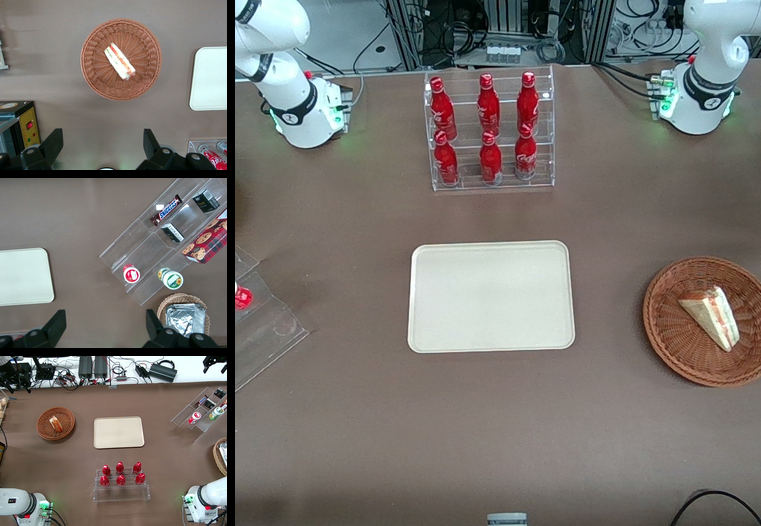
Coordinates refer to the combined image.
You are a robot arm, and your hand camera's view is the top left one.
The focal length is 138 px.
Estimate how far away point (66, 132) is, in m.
0.63
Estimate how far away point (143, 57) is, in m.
0.53
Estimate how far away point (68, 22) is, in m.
0.51
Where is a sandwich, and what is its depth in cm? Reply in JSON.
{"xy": [119, 61], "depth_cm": 45.7}
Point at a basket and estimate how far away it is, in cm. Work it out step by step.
Pixel: (96, 74)
Opposite edges: (80, 59), (161, 59)
Apparent size = 161 - 80 = 81 px
Actual size ~ 29.1 cm
Distance from the camera = focal length * actual size / apparent size = 138 * 29.1 / 81 = 49.6 cm
